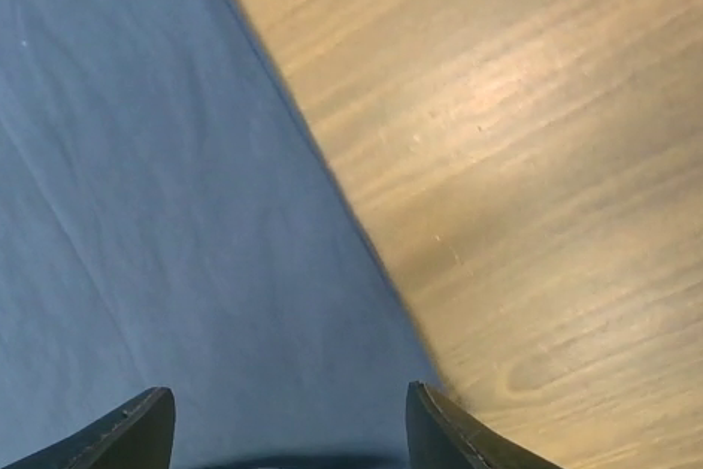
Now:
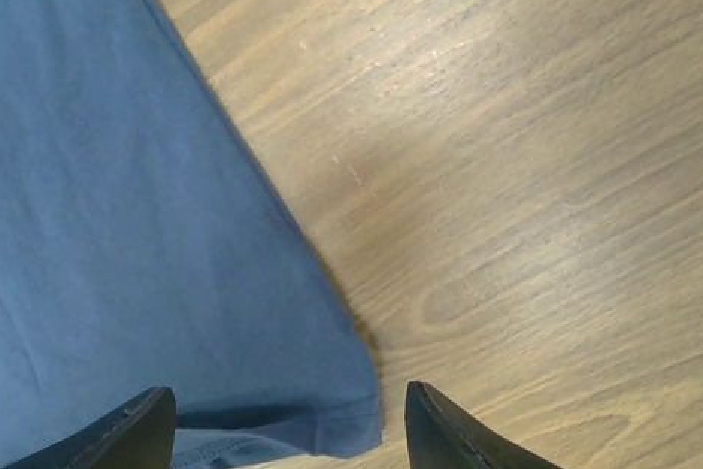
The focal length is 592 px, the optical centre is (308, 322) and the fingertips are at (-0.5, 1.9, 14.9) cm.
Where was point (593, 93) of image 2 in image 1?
[681, 193]
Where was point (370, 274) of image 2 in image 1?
[462, 341]
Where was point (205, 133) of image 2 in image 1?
[323, 210]
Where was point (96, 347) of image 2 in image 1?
[208, 390]
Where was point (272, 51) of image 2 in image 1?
[388, 142]
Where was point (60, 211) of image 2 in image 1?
[187, 267]
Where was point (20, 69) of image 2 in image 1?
[166, 147]
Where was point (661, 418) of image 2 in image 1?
out of view
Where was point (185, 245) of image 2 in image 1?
[297, 306]
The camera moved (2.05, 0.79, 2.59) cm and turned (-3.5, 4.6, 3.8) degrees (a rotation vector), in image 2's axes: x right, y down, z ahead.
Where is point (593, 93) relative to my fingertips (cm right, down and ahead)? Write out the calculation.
Match in image 1: (681, 193)
Lens distortion: small
Corrected for the turn = (681, 193) rotated by (3.5, -4.6, -3.8) degrees = (613, 139)
Parallax in y = 139 - 93 = 46 px
Pixels from centre = 139 - 322 = -183 px
Depth = (focal length * move down - pixels from centre * move ahead) / parallax = (592 * 0.79 - (-183) * 2.59) / 46 = (467.68 - (-473.97)) / 46 = 941.65 / 46 = 20.5 cm
Right of the camera = (x - centre x) * depth / focal length = (593 - 308) * 20.5 / 592 = 9.9 cm
Down from the camera = (y - centre y) * depth / focal length = (93 - 322) * 20.5 / 592 = -7.9 cm
Offset = (right, down, depth) - fingertips = (9.9, -7.9, 20.5) - (-0.5, 1.9, 14.9) = (10.4, -9.8, 5.6) cm
Between the fingers? no
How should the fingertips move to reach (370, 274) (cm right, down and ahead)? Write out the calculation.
Match in image 1: (462, 341)
Lens distortion: small
Corrected for the turn = (462, 341) rotated by (3.5, -4.6, -3.8) degrees = (412, 296)
Parallax in x = 412 - 370 = 42 px
Pixels from centre = 412 - 308 = 104 px
Depth = (focal length * move right - pixels from centre * move ahead) / parallax = (592 * 2.05 - 104 * 2.59) / 42 = (1213.6 - 269.36) / 42 = 944.24 / 42 = 22.5 cm
Right of the camera = (x - centre x) * depth / focal length = (370 - 308) * 22.5 / 592 = 2.4 cm
Down from the camera = (y - centre y) * depth / focal length = (274 - 322) * 22.5 / 592 = -1.8 cm
Offset = (right, down, depth) - fingertips = (2.4, -1.8, 22.5) - (-0.5, 1.9, 14.9) = (2.9, -3.7, 7.6) cm
Between the fingers? no
